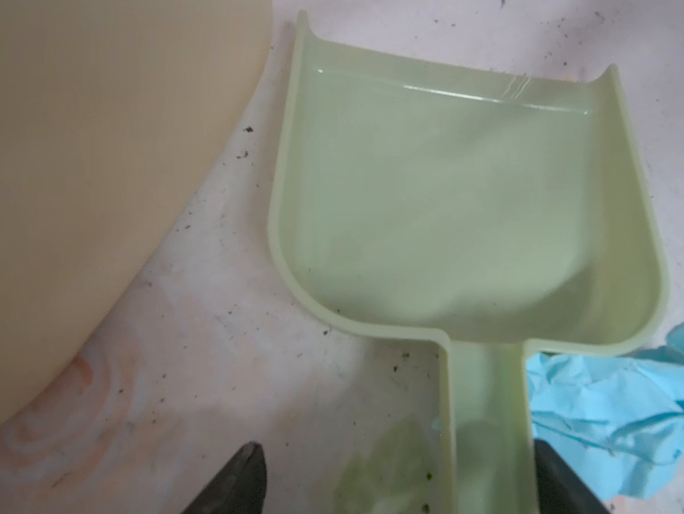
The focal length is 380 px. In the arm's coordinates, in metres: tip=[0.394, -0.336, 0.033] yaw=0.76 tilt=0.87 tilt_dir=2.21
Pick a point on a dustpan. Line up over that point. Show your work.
Dustpan: at (454, 202)
Where the gripper would land: (385, 463)
Error right in the image: about 0.024 m
Error up in the image: about 0.079 m
Image right, in the arm's axes = (cos(yaw), sin(yaw)) = (cos(0.76), sin(0.76)) = (0.725, 0.689)
Image up, in the arm's axes = (-sin(yaw), cos(yaw)) = (-0.689, 0.725)
Move = error right * image right + error up * image up = 0.024 * (0.725, 0.689) + 0.079 * (-0.689, 0.725) = (-0.037, 0.074) m
Goal = tip + move = (0.394, -0.336) + (-0.037, 0.074) = (0.357, -0.262) m
Length of the move = sqrt((-0.037)^2 + 0.074^2) = 0.083 m
Already lined up (within 0.02 m)? 0.083 >= 0.02, so no
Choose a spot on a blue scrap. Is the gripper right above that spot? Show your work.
Blue scrap: at (627, 415)
Where the gripper would land: (385, 463)
Error right in the image: about 0.066 m
Error up in the image: about 0.012 m
Image right, in the arm's axes = (cos(yaw), sin(yaw)) = (cos(0.76), sin(0.76)) = (0.725, 0.689)
Image up, in the arm's axes = (-sin(yaw), cos(yaw)) = (-0.689, 0.725)
Move = error right * image right + error up * image up = 0.066 * (0.725, 0.689) + 0.012 * (-0.689, 0.725) = (0.040, 0.054) m
Goal = tip + move = (0.394, -0.336) + (0.040, 0.054) = (0.434, -0.282) m
Length of the move = sqrt(0.040^2 + 0.054^2) = 0.067 m
Lined up (within 0.02 m)? 0.067 >= 0.02, so no
